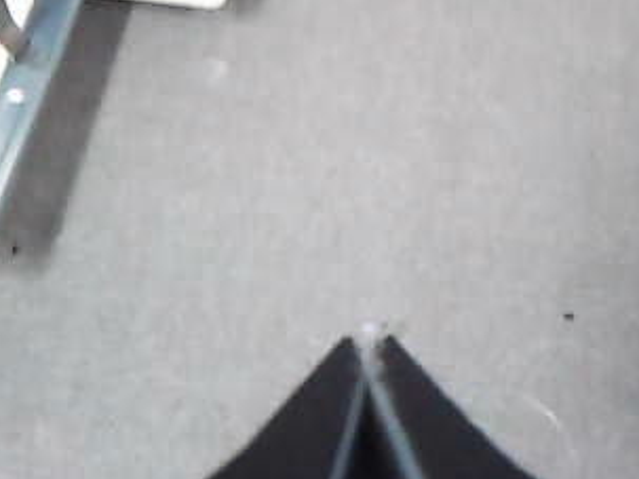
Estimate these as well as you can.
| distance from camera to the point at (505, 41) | 48 centimetres. |
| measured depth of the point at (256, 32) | 48 centimetres. |
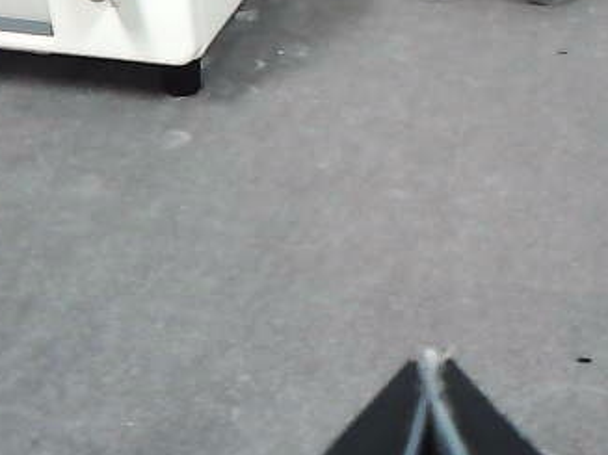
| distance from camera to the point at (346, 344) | 28 centimetres. |
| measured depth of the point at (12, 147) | 39 centimetres. |
